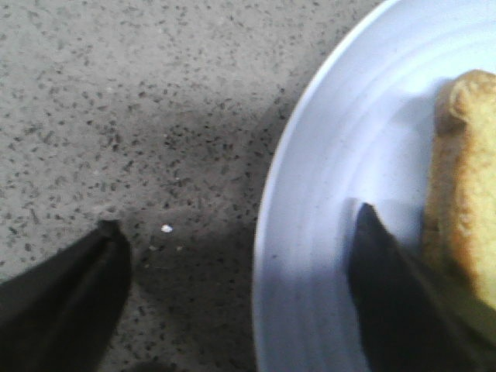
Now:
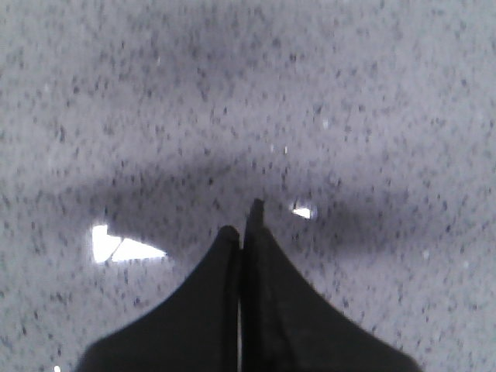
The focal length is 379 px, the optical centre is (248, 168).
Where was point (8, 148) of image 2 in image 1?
[52, 152]
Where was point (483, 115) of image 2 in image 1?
out of view
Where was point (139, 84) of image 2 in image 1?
[212, 96]
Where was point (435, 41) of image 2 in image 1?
out of view
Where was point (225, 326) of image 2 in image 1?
on the gripper
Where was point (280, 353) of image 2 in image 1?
on the gripper
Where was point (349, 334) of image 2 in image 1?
on the gripper
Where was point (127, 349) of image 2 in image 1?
on the gripper
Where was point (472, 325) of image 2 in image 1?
out of view
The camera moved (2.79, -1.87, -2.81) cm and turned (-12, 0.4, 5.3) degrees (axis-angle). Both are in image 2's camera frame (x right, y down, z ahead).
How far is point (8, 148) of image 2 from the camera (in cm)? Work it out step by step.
In image 1: (52, 152)
Lens distortion: small
Without the rotation = (52, 152) rotated by (12, -0.4, -5.3) degrees = (39, 90)
Parallax in y = 90 - 148 = -58 px
Pixels from centre = 90 - 168 = -78 px
Depth = (focal length * move down - pixels from centre * move ahead) / parallax = (379 * (-1.87) - (-78) * (-2.81)) / (-58) = (-708.73 - 219.18) / (-58) = -927.91 / (-58) = 16.0 cm
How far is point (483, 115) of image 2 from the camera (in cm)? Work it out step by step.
In image 1: out of view, so can't triangulate
Depth: about 17.2 cm
